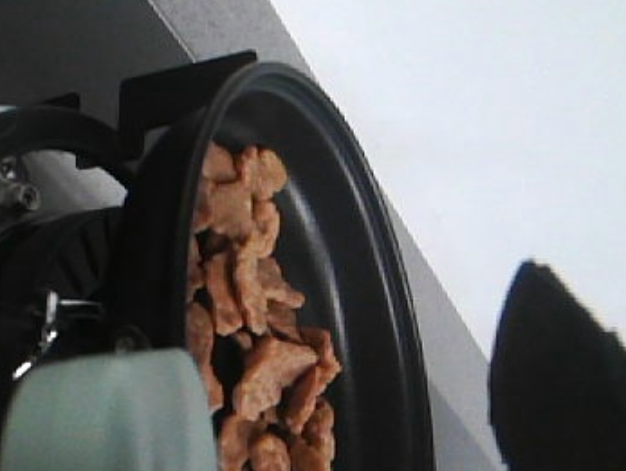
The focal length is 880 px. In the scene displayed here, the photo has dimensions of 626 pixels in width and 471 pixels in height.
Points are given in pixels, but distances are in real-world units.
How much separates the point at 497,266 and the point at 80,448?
24.70 inches

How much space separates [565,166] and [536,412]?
1.652ft

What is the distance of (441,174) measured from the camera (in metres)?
0.596

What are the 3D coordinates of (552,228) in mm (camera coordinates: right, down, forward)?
(167, -6, 641)

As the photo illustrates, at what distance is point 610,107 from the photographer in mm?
528

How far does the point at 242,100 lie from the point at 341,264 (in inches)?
3.26

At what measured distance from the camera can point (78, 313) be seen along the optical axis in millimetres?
167

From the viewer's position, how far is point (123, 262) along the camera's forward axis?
17.1cm

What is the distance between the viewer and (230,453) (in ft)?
0.699

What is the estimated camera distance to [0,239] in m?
0.208

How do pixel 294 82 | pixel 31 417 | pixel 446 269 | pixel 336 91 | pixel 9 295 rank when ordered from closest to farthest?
pixel 31 417 < pixel 9 295 < pixel 294 82 < pixel 336 91 < pixel 446 269

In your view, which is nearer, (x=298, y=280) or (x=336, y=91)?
(x=298, y=280)

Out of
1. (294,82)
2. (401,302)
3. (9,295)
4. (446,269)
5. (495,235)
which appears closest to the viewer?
(9,295)

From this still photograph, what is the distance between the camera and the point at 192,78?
0.273 meters

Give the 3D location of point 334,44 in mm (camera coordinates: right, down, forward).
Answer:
(13, -108, 496)

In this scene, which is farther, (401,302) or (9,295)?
(401,302)

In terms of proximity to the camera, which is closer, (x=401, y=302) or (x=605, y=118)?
(x=401, y=302)

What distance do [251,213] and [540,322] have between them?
0.146m

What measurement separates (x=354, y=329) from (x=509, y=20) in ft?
0.795

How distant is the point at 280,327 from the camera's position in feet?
0.762

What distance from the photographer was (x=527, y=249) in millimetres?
669

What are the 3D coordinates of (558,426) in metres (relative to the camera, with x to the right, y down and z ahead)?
(0.025, 0.019, 0.095)

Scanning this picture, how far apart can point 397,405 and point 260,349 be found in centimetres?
9.1
